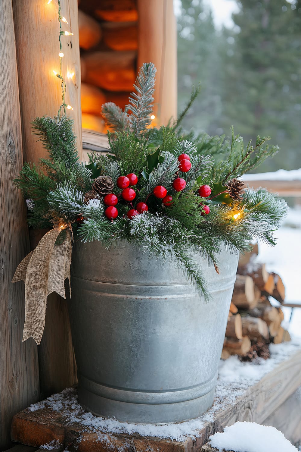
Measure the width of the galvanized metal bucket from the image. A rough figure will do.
Something like 32 cm.
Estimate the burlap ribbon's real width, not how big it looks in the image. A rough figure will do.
10 cm or so.
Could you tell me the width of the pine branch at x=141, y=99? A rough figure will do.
4 cm or so.
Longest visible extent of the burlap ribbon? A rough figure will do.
Looks like 20 cm.
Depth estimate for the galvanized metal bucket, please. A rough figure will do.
95 cm.
